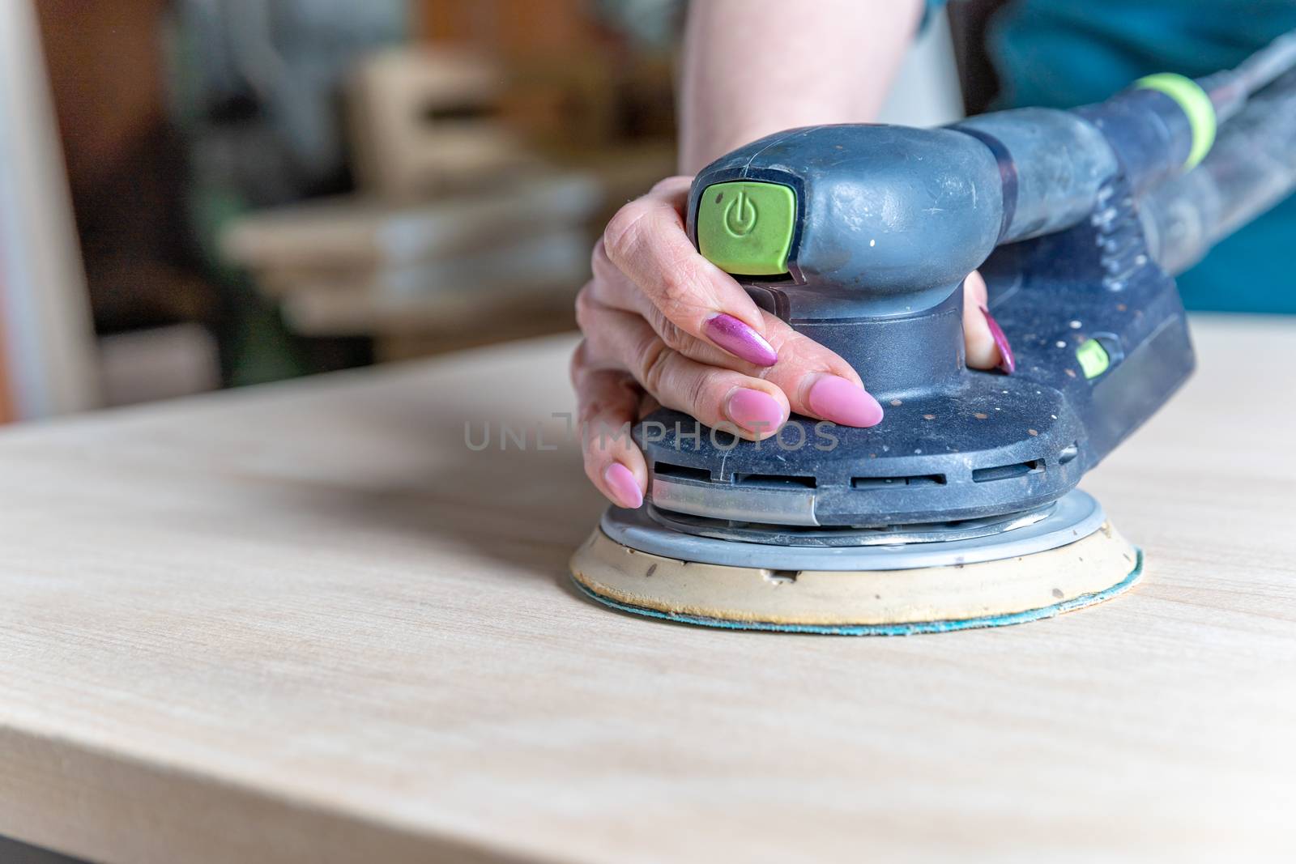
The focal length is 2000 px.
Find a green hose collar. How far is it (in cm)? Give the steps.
Pixel: (1190, 109)
Endpoints: (1166, 73), (1209, 151)
Apparent span = √((1209 - 1166)² + (151 - 73)²) = 89 px
Real span ≈ 3.1 cm
Distance = focal length × real span / apparent span = 2000 × 3.1 / 89 = 69.7 cm
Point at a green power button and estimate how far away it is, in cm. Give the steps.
Pixel: (747, 227)
Endpoints: (697, 209), (790, 242)
Apparent span = √((790 - 697)² + (242 - 209)²) = 99 px
Real span ≈ 2.7 cm
Distance = focal length × real span / apparent span = 2000 × 2.7 / 99 = 54.5 cm
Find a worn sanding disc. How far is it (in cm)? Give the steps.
Pixel: (859, 589)
Endpoints: (583, 589), (1136, 580)
Apparent span = √((1136 - 583)² + (589 - 580)²) = 553 px
Real span ≈ 15.0 cm
Distance = focal length × real span / apparent span = 2000 × 15.0 / 553 = 54.2 cm
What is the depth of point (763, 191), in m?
0.534
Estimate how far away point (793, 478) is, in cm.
54.4
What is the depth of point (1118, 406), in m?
0.614
